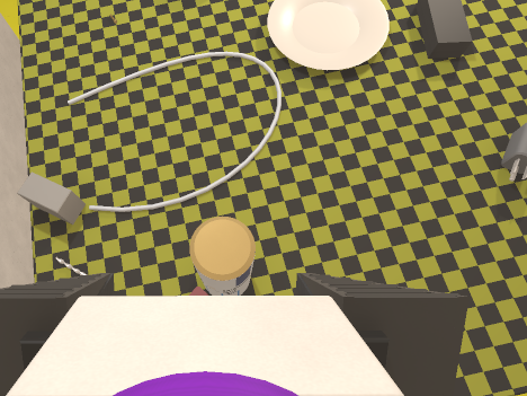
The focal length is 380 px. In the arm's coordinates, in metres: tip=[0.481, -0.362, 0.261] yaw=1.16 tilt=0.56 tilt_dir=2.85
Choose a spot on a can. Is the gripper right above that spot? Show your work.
Can: pixel (223, 255)
Where the gripper would land: (224, 322)
Gap right in the image ~ 0.004 m
Gap up in the image ~ 0.042 m
Image right, in the arm's axes = (cos(yaw), sin(yaw)) = (cos(1.16), sin(1.16)) = (0.399, 0.917)
Image up, in the arm's axes = (-sin(yaw), cos(yaw)) = (-0.917, 0.399)
Move = gap right * image right + gap up * image up = 0.004 * (0.399, 0.917) + 0.042 * (-0.917, 0.399) = (-0.037, 0.020) m
New position = tip + move = (0.481, -0.362) + (-0.037, 0.020) = (0.444, -0.342) m
Length of the move = sqrt((-0.037)**2 + 0.020**2) = 0.042 m
Lined up (within 0.02 m)? 0.042 >= 0.02, so no
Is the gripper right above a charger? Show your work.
Charger: pixel (526, 149)
Where the gripper would land: (224, 322)
Gap right in the image ~ 0.333 m
Gap up in the image ~ 0.179 m
Image right, in the arm's axes = (cos(yaw), sin(yaw)) = (cos(1.16), sin(1.16)) = (0.399, 0.917)
Image up, in the arm's axes = (-sin(yaw), cos(yaw)) = (-0.917, 0.399)
Move = gap right * image right + gap up * image up = 0.333 * (0.399, 0.917) + 0.179 * (-0.917, 0.399) = (-0.031, 0.377) m
New position = tip + move = (0.481, -0.362) + (-0.031, 0.377) = (0.450, 0.015) m
Length of the move = sqrt((-0.031)**2 + 0.377**2) = 0.378 m
Lined up (within 0.02 m)? 0.378 >= 0.02, so no
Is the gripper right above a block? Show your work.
Block: pixel (52, 198)
Where the gripper would land: (224, 322)
Gap right in the image ~ -0.188 m
Gap up in the image ~ 0.132 m
Image right, in the arm's axes = (cos(yaw), sin(yaw)) = (cos(1.16), sin(1.16)) = (0.399, 0.917)
Image up, in the arm's axes = (-sin(yaw), cos(yaw)) = (-0.917, 0.399)
Move = gap right * image right + gap up * image up = -0.188 * (0.399, 0.917) + 0.132 * (-0.917, 0.399) = (-0.196, -0.120) m
New position = tip + move = (0.481, -0.362) + (-0.196, -0.120) = (0.285, -0.482) m
Length of the move = sqrt((-0.196)**2 + (-0.120)**2) = 0.230 m
Lined up (within 0.02 m)? 0.230 >= 0.02, so no
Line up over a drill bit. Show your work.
Drill bit: pixel (70, 266)
Where the gripper would land: (224, 322)
Gap right in the image ~ -0.177 m
Gap up in the image ~ 0.063 m
Image right, in the arm's axes = (cos(yaw), sin(yaw)) = (cos(1.16), sin(1.16)) = (0.399, 0.917)
Image up, in the arm's axes = (-sin(yaw), cos(yaw)) = (-0.917, 0.399)
Move = gap right * image right + gap up * image up = -0.177 * (0.399, 0.917) + 0.063 * (-0.917, 0.399) = (-0.128, -0.137) m
New position = tip + move = (0.481, -0.362) + (-0.128, -0.137) = (0.353, -0.499) m
Length of the move = sqrt((-0.128)**2 + (-0.137)**2) = 0.187 m
Lined up before moving (within 0.02 m)? 0.187 >= 0.02, so no
